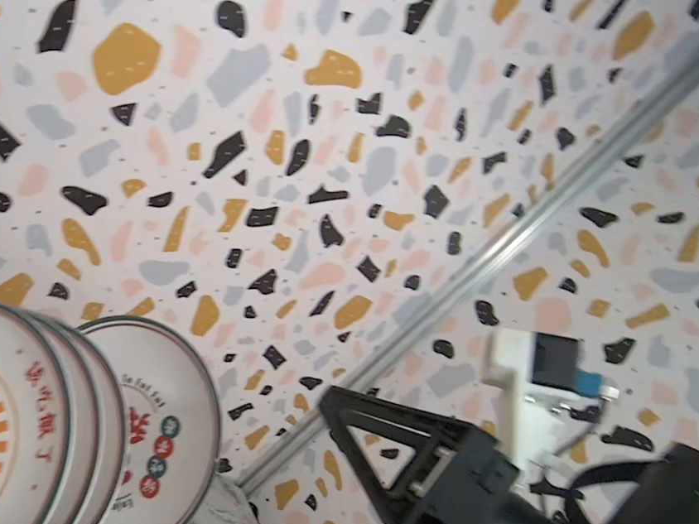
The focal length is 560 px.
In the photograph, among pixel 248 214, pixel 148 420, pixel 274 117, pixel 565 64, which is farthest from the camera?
pixel 565 64

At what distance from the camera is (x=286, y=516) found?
91.4 cm

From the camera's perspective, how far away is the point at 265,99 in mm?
617

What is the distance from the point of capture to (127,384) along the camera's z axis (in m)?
0.452

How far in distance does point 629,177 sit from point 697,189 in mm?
83

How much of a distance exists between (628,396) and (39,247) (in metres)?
0.786

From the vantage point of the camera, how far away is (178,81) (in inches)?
21.52

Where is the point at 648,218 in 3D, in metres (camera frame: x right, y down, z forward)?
(0.409, -0.049, 0.960)

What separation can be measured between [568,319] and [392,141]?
38.6 centimetres

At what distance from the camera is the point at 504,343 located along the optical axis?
1.179 feet

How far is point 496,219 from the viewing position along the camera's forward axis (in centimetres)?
97.4

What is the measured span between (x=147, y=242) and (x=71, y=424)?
362 mm

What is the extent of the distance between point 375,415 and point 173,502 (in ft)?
0.701

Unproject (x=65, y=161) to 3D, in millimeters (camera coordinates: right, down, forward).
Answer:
(-280, -95, 512)

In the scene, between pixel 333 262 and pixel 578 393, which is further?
pixel 333 262

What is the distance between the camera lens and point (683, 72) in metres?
1.014

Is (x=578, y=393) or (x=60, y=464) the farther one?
(x=578, y=393)

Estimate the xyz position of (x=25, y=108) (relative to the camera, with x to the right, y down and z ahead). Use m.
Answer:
(-0.294, -0.132, 0.468)

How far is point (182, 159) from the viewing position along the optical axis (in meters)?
0.590

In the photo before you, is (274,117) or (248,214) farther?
(248,214)

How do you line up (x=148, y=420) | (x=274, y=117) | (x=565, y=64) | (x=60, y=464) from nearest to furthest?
1. (x=60, y=464)
2. (x=148, y=420)
3. (x=274, y=117)
4. (x=565, y=64)

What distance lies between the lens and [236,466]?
931 millimetres

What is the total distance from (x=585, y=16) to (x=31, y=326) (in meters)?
0.783
